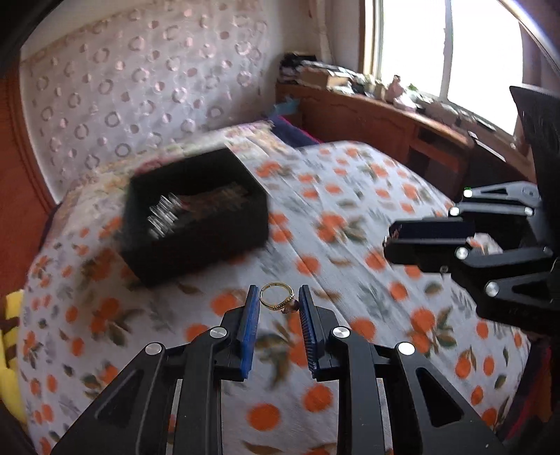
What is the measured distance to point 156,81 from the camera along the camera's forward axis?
122.0 centimetres

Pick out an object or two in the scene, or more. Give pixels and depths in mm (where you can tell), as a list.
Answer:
- black open box (196, 241): 157 mm
- orange-print bedcover (350, 195): 261 mm
- yellow plush toy (8, 332)
- gold ring (290, 305)
- wooden cabinet (368, 118): 1181 mm

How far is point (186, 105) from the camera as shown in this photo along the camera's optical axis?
152.0cm

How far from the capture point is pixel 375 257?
0.634 ft

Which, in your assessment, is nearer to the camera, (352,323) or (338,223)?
(352,323)

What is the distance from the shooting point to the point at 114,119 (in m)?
1.212

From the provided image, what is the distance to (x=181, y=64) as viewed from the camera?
4.055 feet

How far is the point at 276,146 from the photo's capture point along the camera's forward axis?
3.371 feet

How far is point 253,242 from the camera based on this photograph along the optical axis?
0.191 metres

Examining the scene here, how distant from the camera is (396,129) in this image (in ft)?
3.410

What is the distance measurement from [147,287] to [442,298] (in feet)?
0.908

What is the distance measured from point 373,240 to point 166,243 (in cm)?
19.2

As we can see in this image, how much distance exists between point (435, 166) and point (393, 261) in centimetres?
162.2

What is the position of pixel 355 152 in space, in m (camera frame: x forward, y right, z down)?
(0.357, 0.138, -0.157)

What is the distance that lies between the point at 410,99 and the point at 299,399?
1.615m

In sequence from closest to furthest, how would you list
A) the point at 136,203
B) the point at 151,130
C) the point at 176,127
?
the point at 136,203
the point at 151,130
the point at 176,127

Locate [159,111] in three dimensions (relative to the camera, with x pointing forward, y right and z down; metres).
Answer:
(1.422, -1.044, -1.107)

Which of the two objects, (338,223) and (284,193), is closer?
(338,223)
